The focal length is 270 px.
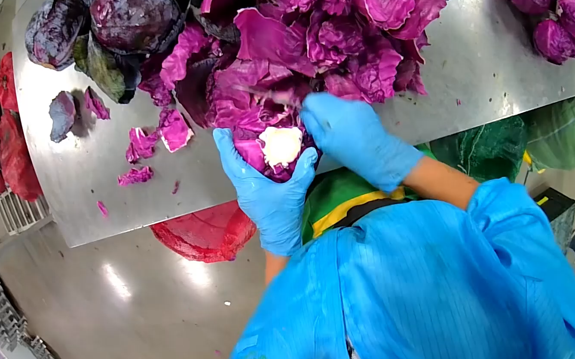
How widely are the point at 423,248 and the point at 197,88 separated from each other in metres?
0.369

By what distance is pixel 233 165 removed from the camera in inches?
12.50

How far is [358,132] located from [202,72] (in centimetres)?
25.1

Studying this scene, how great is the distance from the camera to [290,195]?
30.6cm

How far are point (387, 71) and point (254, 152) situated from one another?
223mm

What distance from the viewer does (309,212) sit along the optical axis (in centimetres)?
41.8

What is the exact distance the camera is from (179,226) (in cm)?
138.8

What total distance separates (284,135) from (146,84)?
0.276m

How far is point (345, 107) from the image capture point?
0.284m

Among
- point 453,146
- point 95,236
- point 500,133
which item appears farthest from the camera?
point 453,146

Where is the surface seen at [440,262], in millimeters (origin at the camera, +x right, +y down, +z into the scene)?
(125, 68, 182)

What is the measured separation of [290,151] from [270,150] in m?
0.022

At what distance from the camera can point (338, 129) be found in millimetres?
280

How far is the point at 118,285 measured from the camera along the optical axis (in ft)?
5.115

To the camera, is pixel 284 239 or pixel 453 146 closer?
pixel 284 239

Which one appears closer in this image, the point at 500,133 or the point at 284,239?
the point at 284,239

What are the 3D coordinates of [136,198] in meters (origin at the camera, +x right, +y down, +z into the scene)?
(-0.302, 0.037, 0.467)

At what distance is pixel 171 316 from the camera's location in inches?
64.27

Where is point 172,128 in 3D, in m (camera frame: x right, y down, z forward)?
(-0.191, -0.084, 0.404)

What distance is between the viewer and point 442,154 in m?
1.027

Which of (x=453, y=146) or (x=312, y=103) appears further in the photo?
(x=453, y=146)

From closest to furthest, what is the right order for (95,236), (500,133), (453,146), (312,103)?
(312,103)
(95,236)
(500,133)
(453,146)

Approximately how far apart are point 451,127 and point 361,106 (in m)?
0.220
